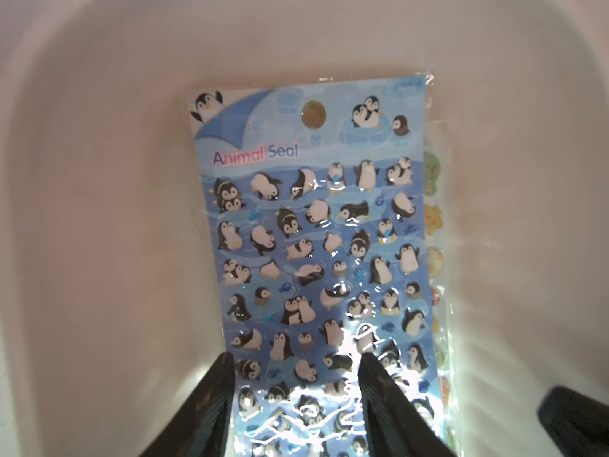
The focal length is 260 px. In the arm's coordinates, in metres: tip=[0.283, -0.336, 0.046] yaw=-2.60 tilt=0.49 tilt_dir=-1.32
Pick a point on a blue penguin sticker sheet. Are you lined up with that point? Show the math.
Blue penguin sticker sheet: at (310, 156)
Spot straight below the gripper: (283, 331)
Offset right in the image: about 0.010 m
Offset up in the image: about 0.079 m
Image right, in the arm's axes = (cos(yaw), sin(yaw)) = (cos(-2.60), sin(-2.60)) = (-0.857, -0.516)
Image up, in the arm's axes = (-sin(yaw), cos(yaw)) = (0.516, -0.857)
Move = offset right * image right + offset up * image up = 0.010 * (-0.857, -0.516) + 0.079 * (0.516, -0.857) = (0.032, -0.073) m
New position = tip + move = (0.283, -0.336) + (0.032, -0.073) = (0.315, -0.409) m
Distance to move = sqrt(0.032^2 + (-0.073)^2) = 0.080 m
Lined up (within 0.02 m)? 0.080 >= 0.02, so no
